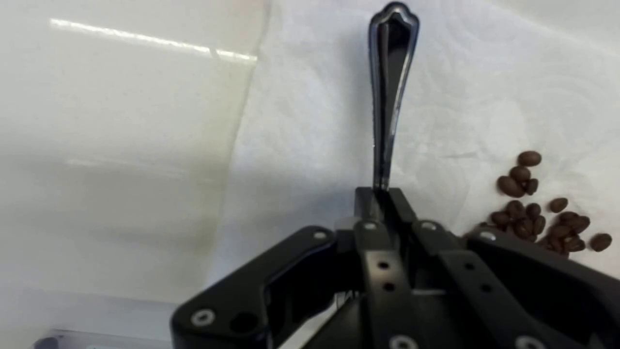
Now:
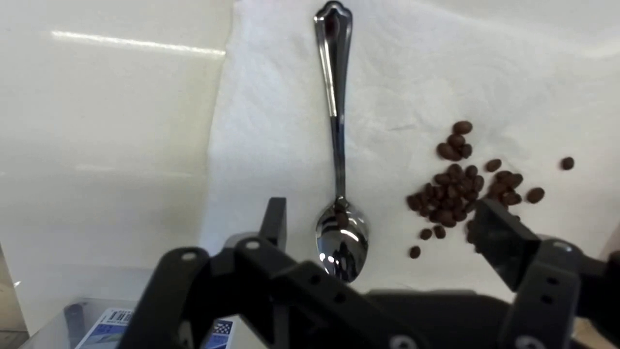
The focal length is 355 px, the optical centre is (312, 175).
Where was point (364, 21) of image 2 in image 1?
[431, 27]
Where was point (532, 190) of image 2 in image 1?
[597, 236]
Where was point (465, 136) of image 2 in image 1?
[530, 170]
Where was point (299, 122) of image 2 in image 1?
[339, 141]
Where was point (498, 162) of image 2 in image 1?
[564, 201]
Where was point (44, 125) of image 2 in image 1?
[29, 127]
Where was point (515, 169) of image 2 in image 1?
[582, 210]
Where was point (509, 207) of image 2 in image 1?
[570, 254]
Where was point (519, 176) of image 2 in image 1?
[586, 219]
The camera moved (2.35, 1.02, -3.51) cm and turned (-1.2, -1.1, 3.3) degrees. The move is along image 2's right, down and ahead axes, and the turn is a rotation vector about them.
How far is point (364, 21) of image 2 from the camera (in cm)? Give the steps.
In image 1: (431, 27)
Lens distortion: small
Corrected for the turn = (431, 27) rotated by (1.2, 1.1, -3.3) degrees = (431, 10)
Disparity in x = 431 − 364 = 67 px
Pixels from centre = 431 − 312 = 119 px
Depth = (focal length × move right − pixels from centre × move ahead) / disparity = (355 × 2.35 − 119 × (-3.51)) / 67 = (834.25 − (-417.69)) / 67 = 1251.94 / 67 = 18.7 cm
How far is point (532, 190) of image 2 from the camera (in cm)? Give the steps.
In image 1: (597, 236)
Lens distortion: small
Corrected for the turn = (597, 236) rotated by (1.2, 1.1, -3.3) degrees = (610, 212)
Disparity in x = 610 − 532 = 78 px
Pixels from centre = 610 − 312 = 298 px
Depth = (focal length × move right − pixels from centre × move ahead) / disparity = (355 × 2.35 − 298 × (-3.51)) / 78 = (834.25 − (-1045.98)) / 78 = 1880.23 / 78 = 24.1 cm
